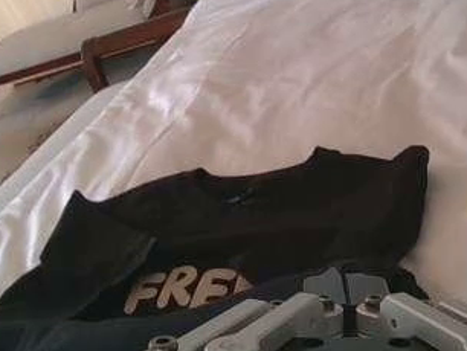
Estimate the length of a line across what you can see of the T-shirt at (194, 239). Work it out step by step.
Real size ≈ 40.8 cm
Endpoints: (38, 265), (424, 201)
Size in pixels = √((424 − 38)² + (265 − 201)²) = 391 px
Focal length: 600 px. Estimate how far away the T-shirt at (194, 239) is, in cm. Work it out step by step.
Distance from the camera = focal length × real size / size in pixels = 600 × 40.8 / 391 = 62.6 cm
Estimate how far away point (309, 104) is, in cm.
84.0
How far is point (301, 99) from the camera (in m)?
0.861
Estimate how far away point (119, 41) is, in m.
1.937
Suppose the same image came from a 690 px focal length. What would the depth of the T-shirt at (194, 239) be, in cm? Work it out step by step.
Distance from the camera = focal length × real size / size in pixels = 690 × 40.8 / 391 = 72.0 cm
